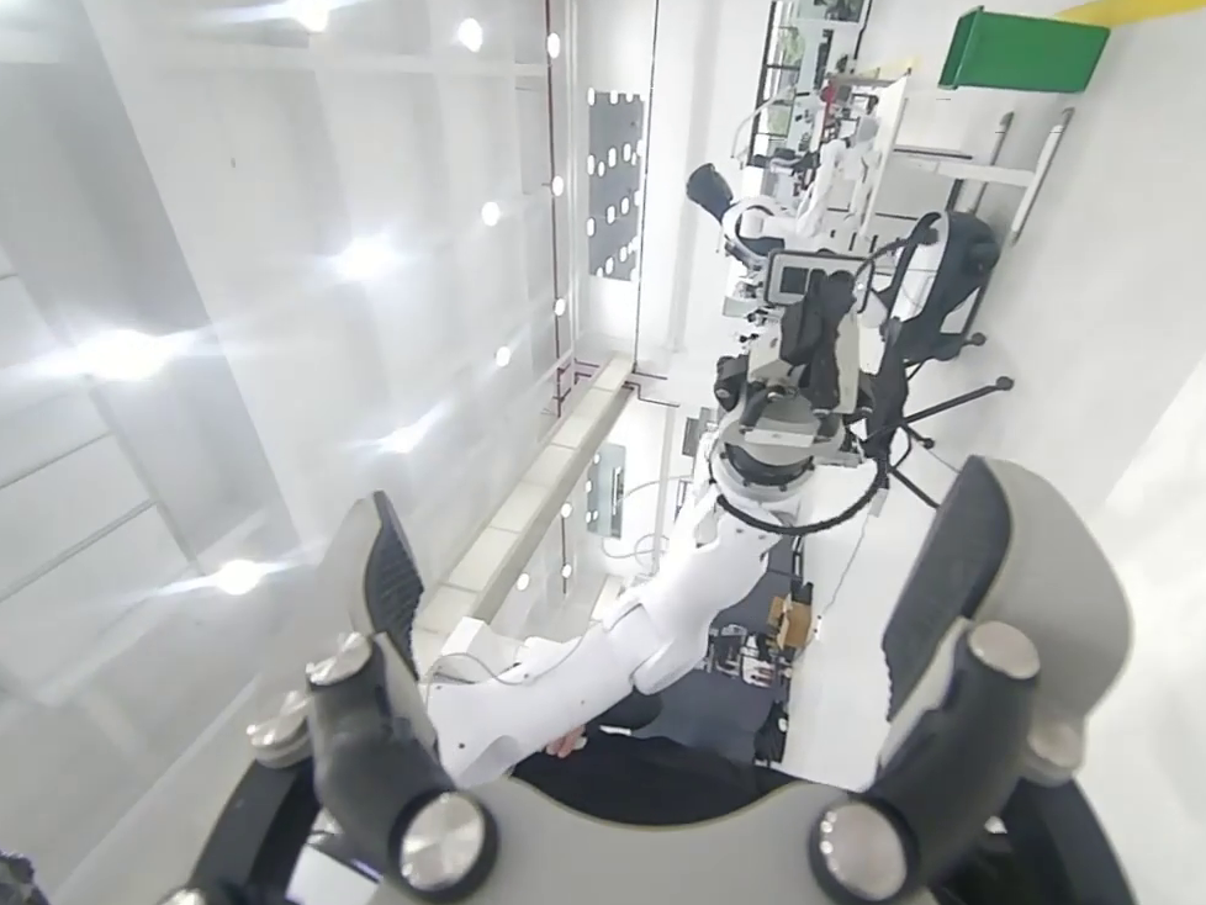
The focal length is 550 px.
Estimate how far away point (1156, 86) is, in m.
1.62
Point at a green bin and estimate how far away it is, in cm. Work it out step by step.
Location: (1013, 52)
Endpoints: (950, 45), (1092, 68)
Apparent size = sqrt((1092 - 950)**2 + (68 - 45)**2) = 144 px
Actual size ~ 49.9 cm
Depth = focal length * actual size / apparent size = 550 * 49.9 / 144 = 190.6 cm
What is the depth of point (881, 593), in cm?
334.3
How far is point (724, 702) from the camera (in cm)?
586.8
